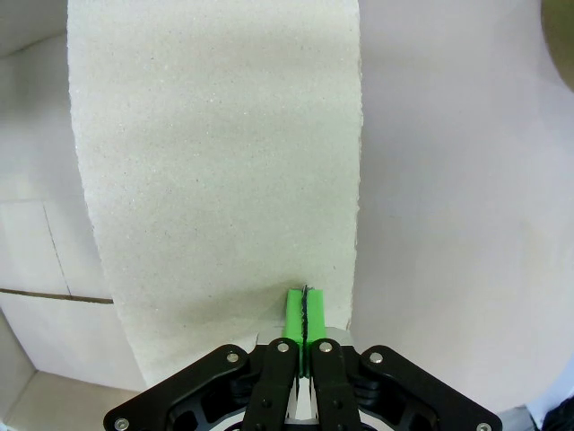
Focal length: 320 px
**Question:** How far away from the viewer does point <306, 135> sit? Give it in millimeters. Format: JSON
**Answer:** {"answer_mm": 124}

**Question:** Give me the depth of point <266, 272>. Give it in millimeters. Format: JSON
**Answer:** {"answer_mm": 144}

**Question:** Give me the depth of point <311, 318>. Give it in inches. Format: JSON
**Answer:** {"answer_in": 4.9}

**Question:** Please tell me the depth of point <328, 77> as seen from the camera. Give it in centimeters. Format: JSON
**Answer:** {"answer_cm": 11.6}

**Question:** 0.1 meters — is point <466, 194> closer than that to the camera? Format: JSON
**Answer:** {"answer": false}

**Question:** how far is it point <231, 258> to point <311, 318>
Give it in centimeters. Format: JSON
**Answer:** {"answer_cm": 4.3}

